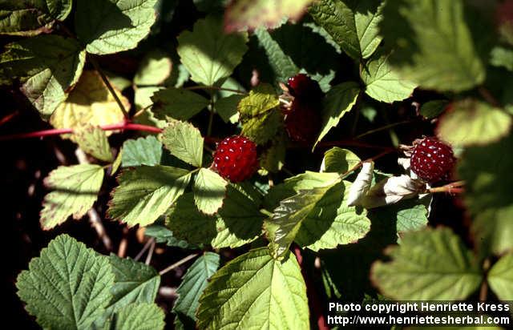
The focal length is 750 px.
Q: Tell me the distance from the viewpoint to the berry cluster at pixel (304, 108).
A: 25.0 cm.
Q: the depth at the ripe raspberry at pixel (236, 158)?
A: 23.8 cm.
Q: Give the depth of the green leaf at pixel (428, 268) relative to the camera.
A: 19.3 cm.
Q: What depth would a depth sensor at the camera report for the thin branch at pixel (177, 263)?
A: 27.9 cm.
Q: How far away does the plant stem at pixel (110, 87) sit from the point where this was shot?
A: 26.6 cm.
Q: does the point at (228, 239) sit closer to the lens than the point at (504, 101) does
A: No.
